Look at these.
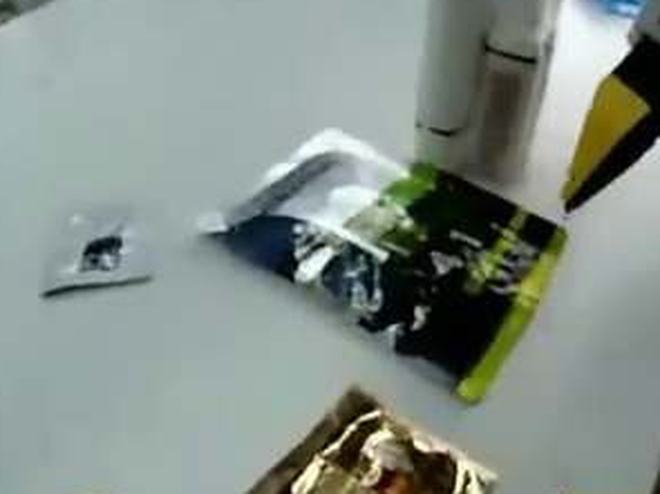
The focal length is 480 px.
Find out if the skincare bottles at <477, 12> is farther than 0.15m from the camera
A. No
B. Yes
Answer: B. Yes
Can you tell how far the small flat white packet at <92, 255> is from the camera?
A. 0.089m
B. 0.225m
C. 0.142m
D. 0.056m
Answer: B. 0.225m
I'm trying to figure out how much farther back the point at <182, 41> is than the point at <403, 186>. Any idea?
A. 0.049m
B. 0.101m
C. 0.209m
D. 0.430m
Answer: C. 0.209m
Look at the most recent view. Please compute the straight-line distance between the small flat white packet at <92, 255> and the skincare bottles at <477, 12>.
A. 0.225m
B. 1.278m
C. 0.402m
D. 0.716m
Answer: A. 0.225m
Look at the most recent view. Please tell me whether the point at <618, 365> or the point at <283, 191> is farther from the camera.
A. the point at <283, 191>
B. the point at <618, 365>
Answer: A. the point at <283, 191>
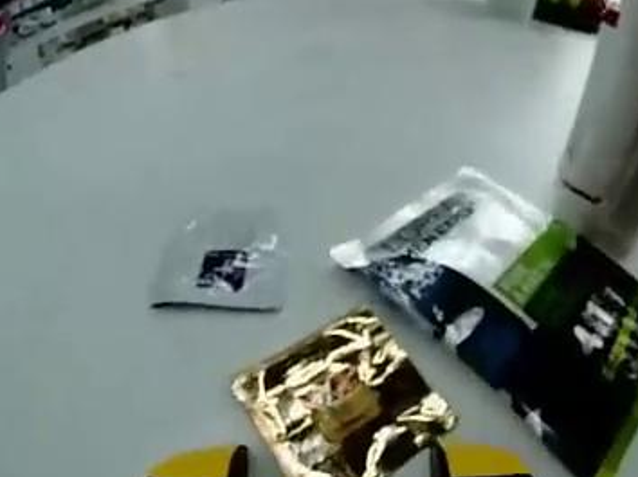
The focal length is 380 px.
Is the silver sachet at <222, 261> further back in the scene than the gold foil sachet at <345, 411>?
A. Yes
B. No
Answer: A. Yes
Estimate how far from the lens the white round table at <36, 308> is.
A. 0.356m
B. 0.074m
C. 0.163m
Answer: C. 0.163m
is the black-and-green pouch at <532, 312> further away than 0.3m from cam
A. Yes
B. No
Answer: B. No
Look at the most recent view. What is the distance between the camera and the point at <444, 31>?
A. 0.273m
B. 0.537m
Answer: B. 0.537m
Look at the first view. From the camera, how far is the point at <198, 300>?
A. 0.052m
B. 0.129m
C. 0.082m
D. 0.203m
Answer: D. 0.203m
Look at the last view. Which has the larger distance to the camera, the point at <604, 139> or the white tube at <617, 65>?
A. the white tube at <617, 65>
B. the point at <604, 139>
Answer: B. the point at <604, 139>
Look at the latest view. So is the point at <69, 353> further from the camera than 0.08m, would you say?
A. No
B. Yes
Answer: B. Yes
